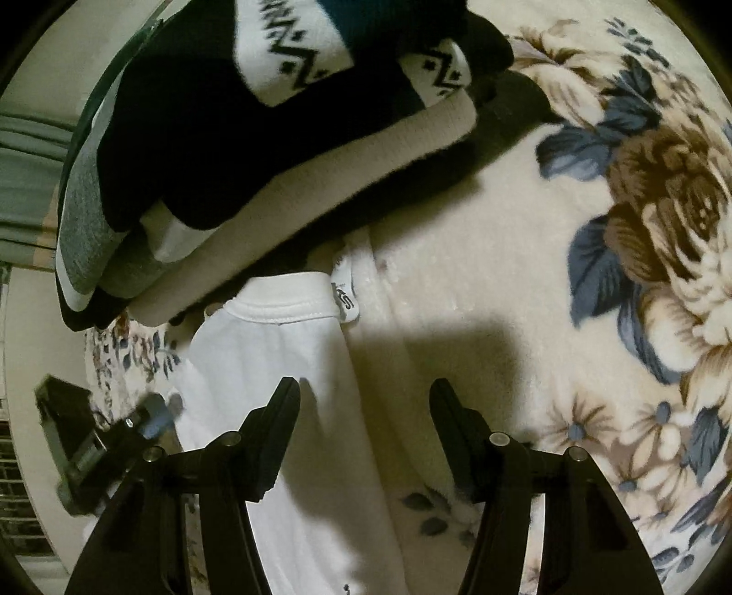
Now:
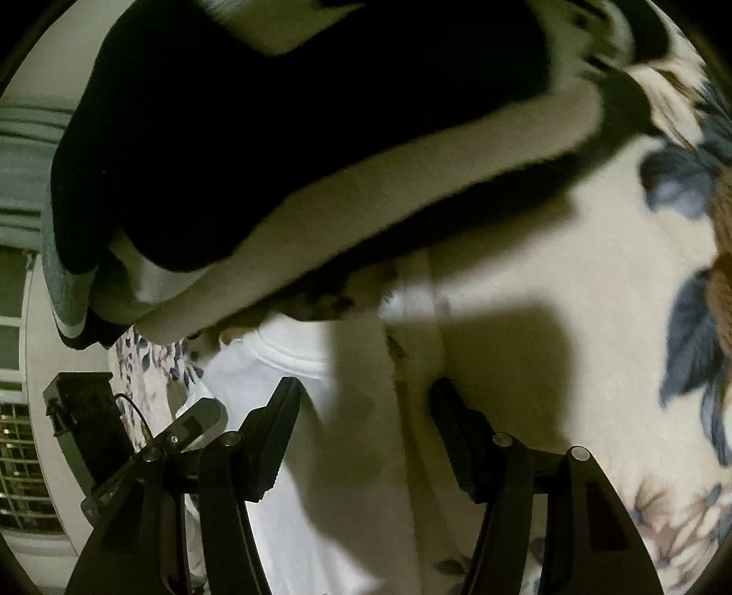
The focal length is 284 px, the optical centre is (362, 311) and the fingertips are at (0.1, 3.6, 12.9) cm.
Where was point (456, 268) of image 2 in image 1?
[389, 237]
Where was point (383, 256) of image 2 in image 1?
[333, 235]
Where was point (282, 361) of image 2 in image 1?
[254, 313]
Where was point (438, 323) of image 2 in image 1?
[378, 278]
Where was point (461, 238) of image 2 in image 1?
[390, 216]
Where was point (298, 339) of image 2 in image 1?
[267, 291]
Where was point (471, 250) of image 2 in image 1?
[399, 223]
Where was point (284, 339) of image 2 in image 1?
[256, 294]
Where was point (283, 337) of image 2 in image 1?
[256, 292]
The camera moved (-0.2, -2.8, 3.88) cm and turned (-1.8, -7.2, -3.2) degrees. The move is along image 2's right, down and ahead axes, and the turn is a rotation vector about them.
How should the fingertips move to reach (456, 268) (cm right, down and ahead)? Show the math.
Same point in image 1: (389, 237)
Lens distortion: small
With the camera's turn undone = (389, 237) rotated by (1.8, 7.2, 3.2) degrees = (431, 228)
Parallax in y = 228 - 268 = -40 px
Pixels from centre = 228 - 311 = -83 px
Depth = (focal length · move down - pixels from centre · move ahead) / parallax = (284 · (-2.8) - (-83) · 3.88) / (-40) = (-795.2 - (-322.04)) / (-40) = -473.16 / (-40) = 11.8 cm
Right of the camera ≈ 4.1 cm
Down from the camera ≈ -1.9 cm
From the fingertips = (right, down, depth) - fingertips = (4.1, -1.9, 11.8) - (0.1, 3.6, 12.9) = (4.0, -5.5, -1.1) cm
Would closing now pinch that exact spot? no
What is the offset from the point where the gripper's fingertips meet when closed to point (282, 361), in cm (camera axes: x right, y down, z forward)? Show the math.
Same point in image 1: (254, 313)
Lens distortion: small
With the camera's turn undone = (254, 313) rotated by (1.8, 7.2, 3.2) degrees = (293, 299)
Parallax in y = 299 - 361 = -62 px
Pixels from centre = 299 - 311 = -12 px
Depth = (focal length · move down - pixels from centre · move ahead) / parallax = (284 · (-2.8) - (-12) · 3.88) / (-62) = (-795.2 - (-46.56)) / (-62) = -748.64 / (-62) = 12.1 cm
Right of the camera = (x - centre x) · depth / focal length = (282 - 362) · 12.1 / 284 = -3.4 cm
Down from the camera = (y - centre y) · depth / focal length = (361 - 311) · 12.1 / 284 = 2.1 cm
From the fingertips = (right, down, depth) - fingertips = (-3.4, 2.1, 12.1) - (0.1, 3.6, 12.9) = (-3.5, -1.5, -0.8) cm
Would closing now pinch that exact spot? maybe
